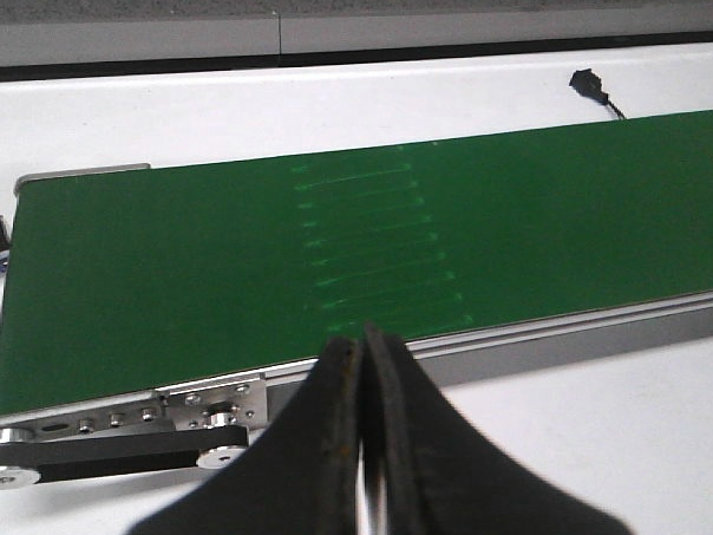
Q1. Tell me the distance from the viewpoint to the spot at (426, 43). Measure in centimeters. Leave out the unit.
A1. 56.5

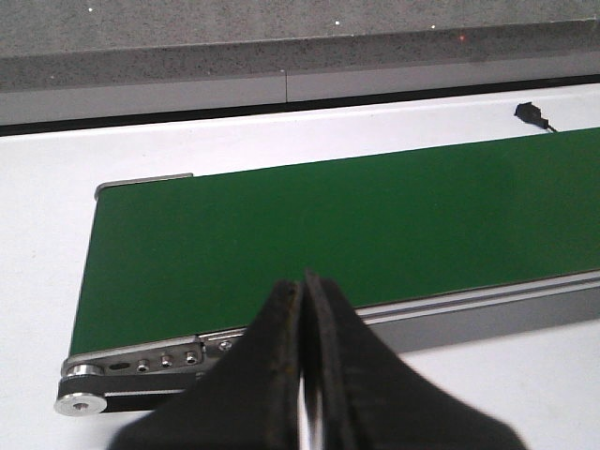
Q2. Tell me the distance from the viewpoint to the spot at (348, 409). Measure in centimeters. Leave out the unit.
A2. 6.6

